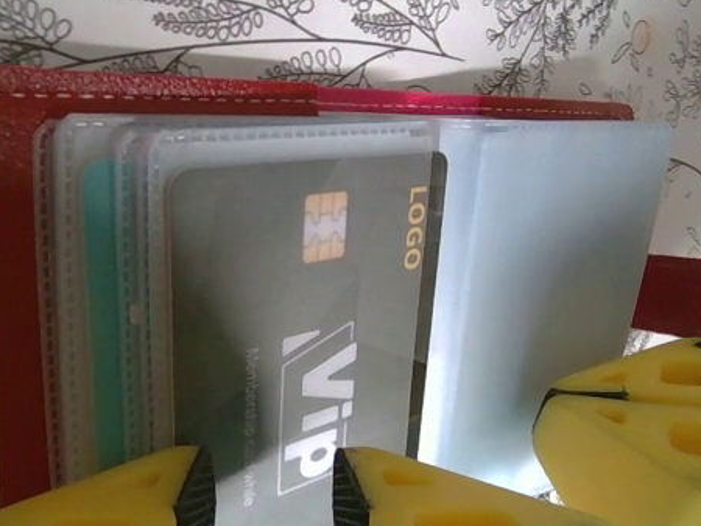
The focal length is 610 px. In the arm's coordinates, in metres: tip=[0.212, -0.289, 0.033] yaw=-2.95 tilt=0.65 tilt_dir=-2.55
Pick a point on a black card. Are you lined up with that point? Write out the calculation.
Black card: pixel (301, 290)
Going straight down, the gripper lands at: (251, 454)
Error right in the image ≈ 0.009 m
Error up in the image ≈ 0.027 m
Image right, in the arm's axes = (cos(yaw), sin(yaw)) = (cos(-2.95), sin(-2.95)) = (-0.982, -0.190)
Image up, in the arm's axes = (-sin(yaw), cos(yaw)) = (0.190, -0.982)
Move = error right × image right + error up × image up = 0.009 × (-0.982, -0.190) + 0.027 × (0.190, -0.982) = (-0.004, -0.028) m
Target = tip + move = (0.212, -0.289) + (-0.004, -0.028) = (0.208, -0.317) m
Distance to move = √((-0.004)² + (-0.028)²) = 0.028 m
Lined up (within 0.02 m)? 0.028 ≥ 0.02, so no
